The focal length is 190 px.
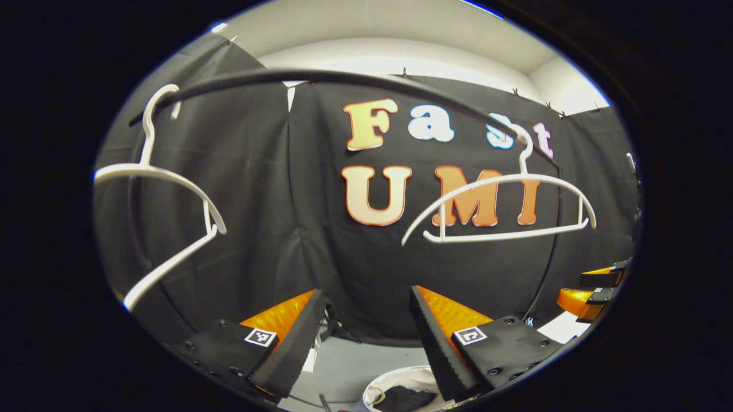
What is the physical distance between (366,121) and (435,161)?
0.415 m

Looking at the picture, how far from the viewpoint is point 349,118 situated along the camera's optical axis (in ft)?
2.843

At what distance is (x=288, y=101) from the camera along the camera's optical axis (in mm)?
894

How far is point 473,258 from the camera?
80.3cm

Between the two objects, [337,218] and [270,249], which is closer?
[270,249]

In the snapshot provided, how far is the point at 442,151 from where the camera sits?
30.67 inches

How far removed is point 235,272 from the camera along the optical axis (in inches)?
19.43

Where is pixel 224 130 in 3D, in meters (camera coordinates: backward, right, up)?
(-0.461, -0.522, 0.320)

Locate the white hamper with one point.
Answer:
[395,375]

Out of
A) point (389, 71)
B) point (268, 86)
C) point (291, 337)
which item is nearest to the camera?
point (291, 337)

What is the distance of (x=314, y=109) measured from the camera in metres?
0.890

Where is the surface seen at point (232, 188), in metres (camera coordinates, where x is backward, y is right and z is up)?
(-0.531, -0.487, 0.078)

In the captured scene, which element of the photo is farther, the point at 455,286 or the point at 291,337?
the point at 455,286

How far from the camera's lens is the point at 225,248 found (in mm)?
474

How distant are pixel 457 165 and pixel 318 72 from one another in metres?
0.826

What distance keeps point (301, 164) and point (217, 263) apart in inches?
27.17

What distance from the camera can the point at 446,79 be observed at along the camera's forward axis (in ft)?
2.597

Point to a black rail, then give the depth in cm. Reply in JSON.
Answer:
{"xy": [321, 76], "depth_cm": 9.6}

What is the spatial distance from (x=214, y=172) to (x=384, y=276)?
938mm
